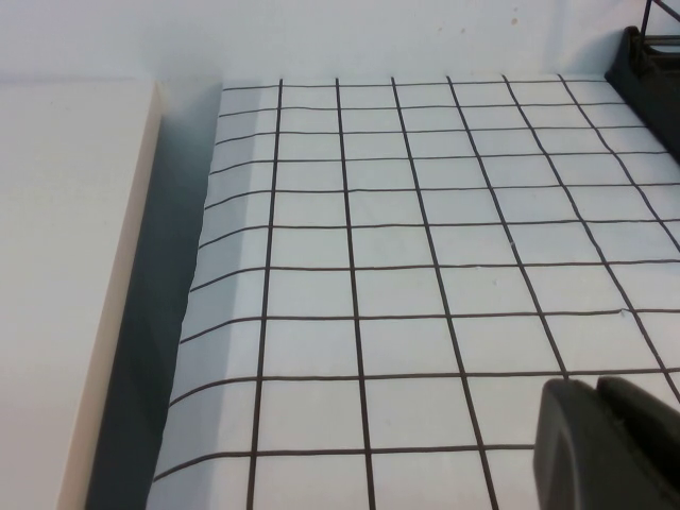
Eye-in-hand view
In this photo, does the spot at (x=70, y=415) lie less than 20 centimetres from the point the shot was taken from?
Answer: nope
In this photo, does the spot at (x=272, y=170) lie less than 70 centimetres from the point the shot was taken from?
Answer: yep
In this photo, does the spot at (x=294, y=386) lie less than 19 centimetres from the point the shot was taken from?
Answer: nope
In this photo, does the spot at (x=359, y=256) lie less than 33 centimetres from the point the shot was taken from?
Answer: nope
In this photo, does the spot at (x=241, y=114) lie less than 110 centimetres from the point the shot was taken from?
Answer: yep
